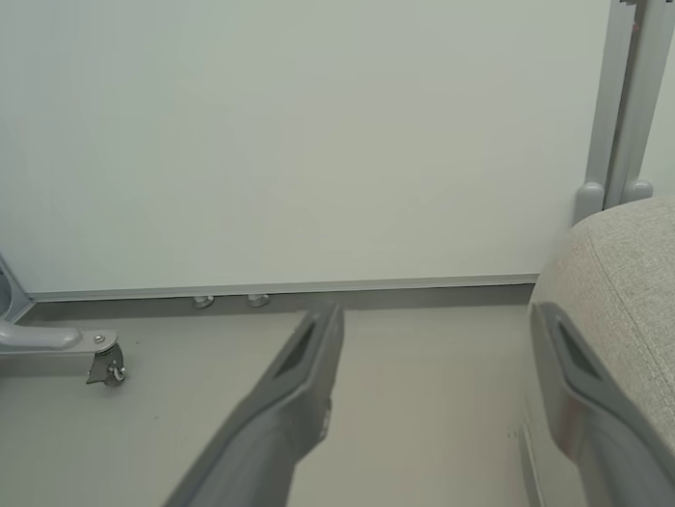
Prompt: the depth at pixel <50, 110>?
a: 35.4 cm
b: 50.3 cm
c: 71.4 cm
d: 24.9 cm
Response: c: 71.4 cm

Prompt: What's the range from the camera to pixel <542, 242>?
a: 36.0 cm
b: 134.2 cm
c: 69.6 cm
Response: c: 69.6 cm

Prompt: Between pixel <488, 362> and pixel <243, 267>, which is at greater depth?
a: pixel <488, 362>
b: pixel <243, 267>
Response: b: pixel <243, 267>

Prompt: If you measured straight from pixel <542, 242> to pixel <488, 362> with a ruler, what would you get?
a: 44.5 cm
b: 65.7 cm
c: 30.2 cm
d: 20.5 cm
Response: d: 20.5 cm

